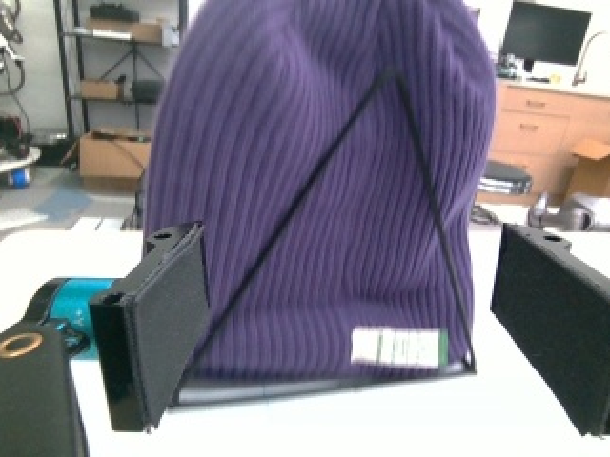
Taking depth into account, what's the distance between the spot at pixel column 578, row 75 and the spot at pixel column 140, row 385 in meters?
3.939 m.
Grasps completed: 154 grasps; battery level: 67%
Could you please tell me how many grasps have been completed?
154 grasps
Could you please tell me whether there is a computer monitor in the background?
Yes, there is a monitor in the background.
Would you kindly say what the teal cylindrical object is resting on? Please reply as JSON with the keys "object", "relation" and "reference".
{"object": "teal cylindrical object", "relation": "on", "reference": "white table"}
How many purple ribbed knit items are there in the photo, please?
There is one purple ribbed knit item.
